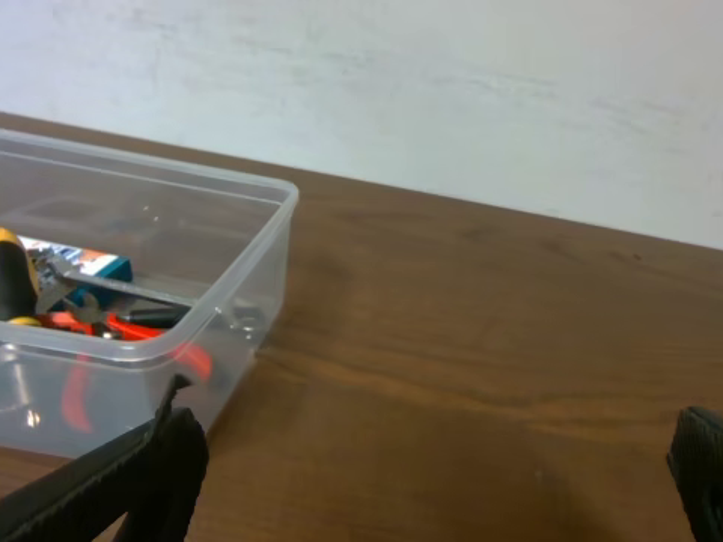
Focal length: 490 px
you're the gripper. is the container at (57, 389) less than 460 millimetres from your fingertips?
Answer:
Yes
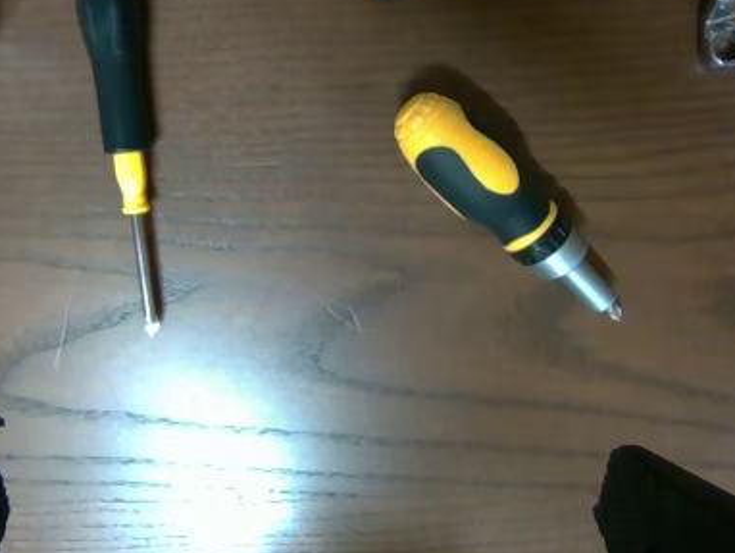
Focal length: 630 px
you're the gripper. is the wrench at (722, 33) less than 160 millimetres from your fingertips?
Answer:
No
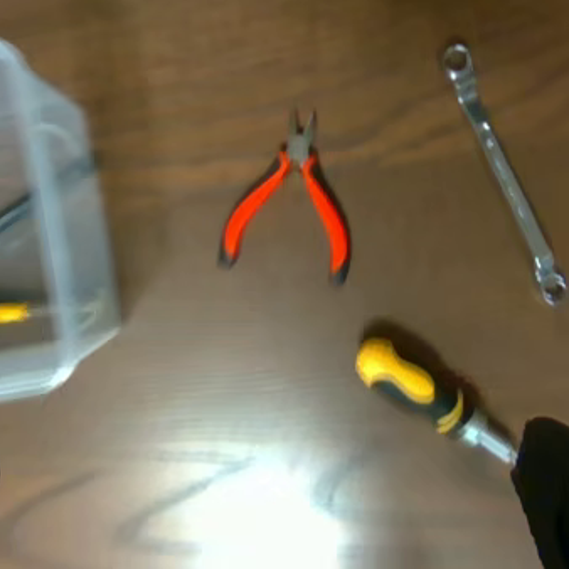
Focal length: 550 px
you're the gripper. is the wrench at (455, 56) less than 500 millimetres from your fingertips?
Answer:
Yes
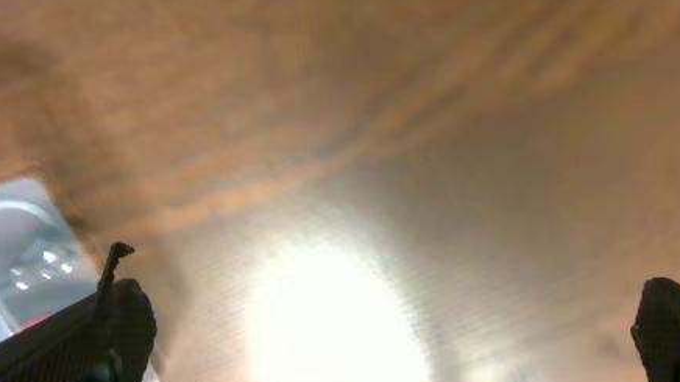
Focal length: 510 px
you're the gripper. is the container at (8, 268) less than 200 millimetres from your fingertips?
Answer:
No
